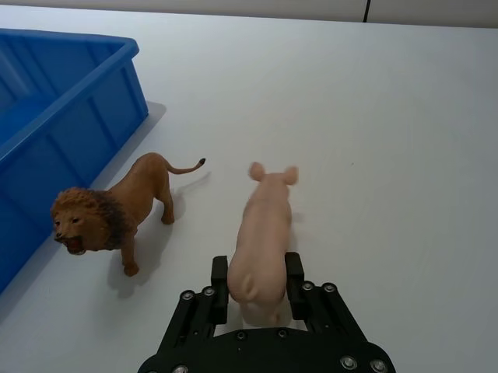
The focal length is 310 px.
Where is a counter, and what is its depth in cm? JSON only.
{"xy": [405, 116], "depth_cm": 28.9}
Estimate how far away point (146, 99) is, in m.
0.338
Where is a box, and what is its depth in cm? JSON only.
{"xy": [75, 116], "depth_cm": 22.2}
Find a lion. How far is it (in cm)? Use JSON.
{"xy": [117, 210], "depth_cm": 16.4}
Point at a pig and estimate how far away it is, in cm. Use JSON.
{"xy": [264, 210], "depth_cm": 17.2}
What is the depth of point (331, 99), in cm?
31.4
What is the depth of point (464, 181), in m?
0.233
